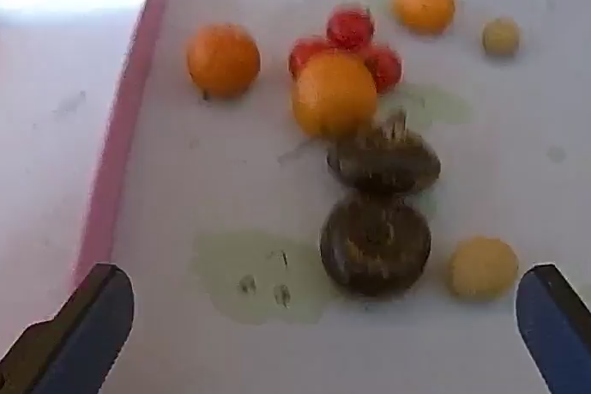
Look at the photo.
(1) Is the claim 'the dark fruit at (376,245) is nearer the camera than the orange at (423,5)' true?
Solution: yes
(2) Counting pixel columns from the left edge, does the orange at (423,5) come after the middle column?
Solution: yes
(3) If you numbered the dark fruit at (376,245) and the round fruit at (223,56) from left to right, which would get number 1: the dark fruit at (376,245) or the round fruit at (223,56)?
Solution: the round fruit
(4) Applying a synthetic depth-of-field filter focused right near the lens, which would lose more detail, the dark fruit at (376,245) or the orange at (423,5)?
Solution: the orange
